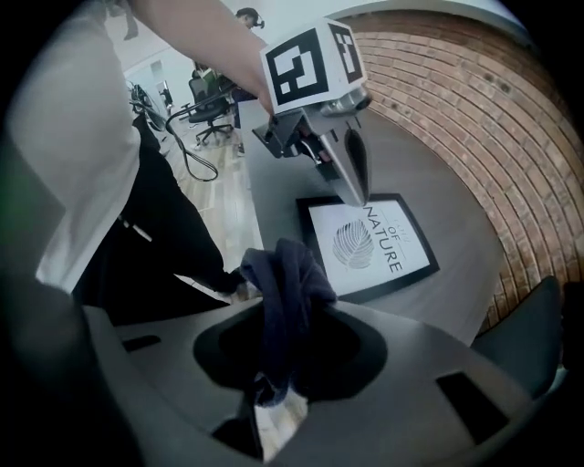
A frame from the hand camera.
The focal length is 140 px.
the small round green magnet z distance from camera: Not in the image.
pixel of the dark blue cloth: (x=286, y=300)
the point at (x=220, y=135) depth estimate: 190.4 cm.
